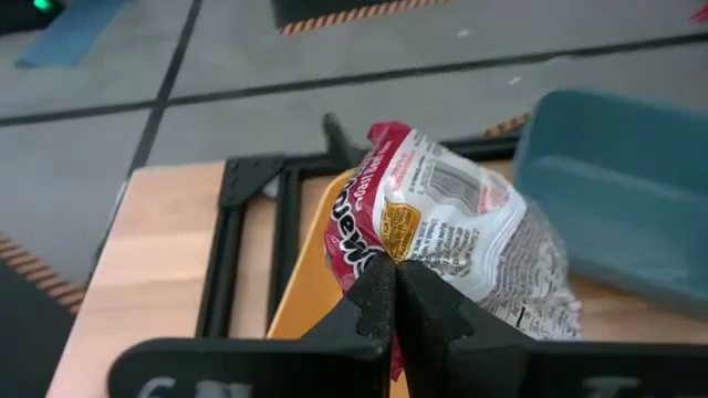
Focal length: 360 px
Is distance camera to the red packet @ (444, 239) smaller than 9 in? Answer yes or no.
Yes
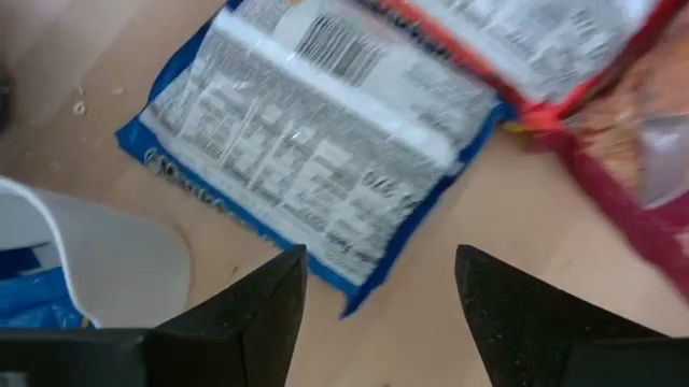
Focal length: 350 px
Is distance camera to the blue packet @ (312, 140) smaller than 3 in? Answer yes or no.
No
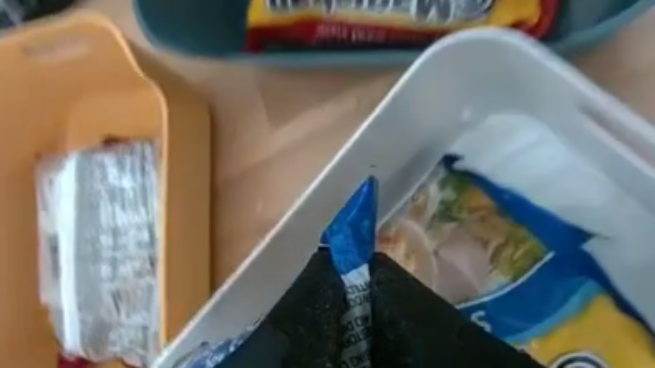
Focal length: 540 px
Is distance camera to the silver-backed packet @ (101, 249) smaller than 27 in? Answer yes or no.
Yes
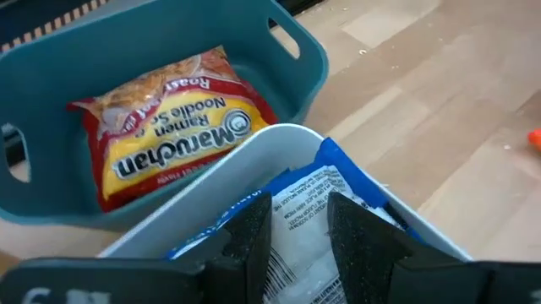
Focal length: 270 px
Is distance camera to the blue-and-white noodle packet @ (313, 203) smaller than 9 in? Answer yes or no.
Yes
